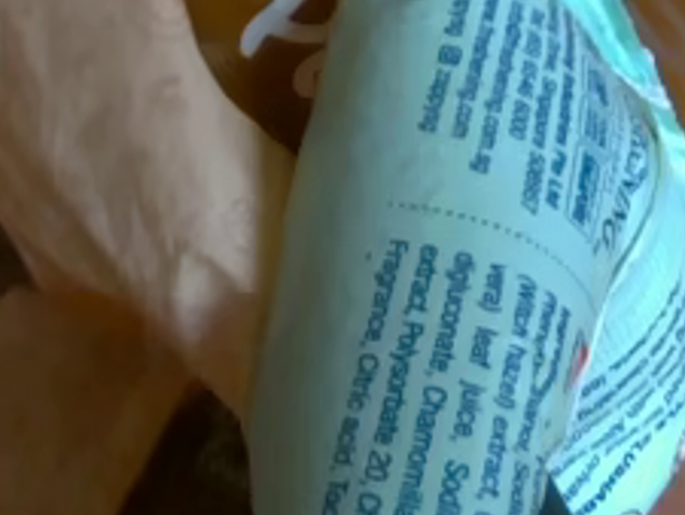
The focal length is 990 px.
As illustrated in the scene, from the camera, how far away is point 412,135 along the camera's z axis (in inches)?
2.76

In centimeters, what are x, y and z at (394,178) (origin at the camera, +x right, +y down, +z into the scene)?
(0.4, -0.6, 6.9)

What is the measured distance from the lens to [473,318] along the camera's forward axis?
6.6 cm

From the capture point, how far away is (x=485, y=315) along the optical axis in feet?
0.219

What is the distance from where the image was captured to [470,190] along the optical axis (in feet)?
0.226

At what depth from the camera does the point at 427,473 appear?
63mm

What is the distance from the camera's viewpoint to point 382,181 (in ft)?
0.228

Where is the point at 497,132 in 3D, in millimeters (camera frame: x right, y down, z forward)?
(11, -9, 71)

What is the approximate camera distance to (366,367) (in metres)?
0.066

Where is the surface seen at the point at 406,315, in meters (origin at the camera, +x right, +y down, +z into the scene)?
(0.004, 0.004, 0.066)

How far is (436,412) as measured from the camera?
2.54 inches

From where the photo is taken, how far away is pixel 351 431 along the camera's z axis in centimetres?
6.5
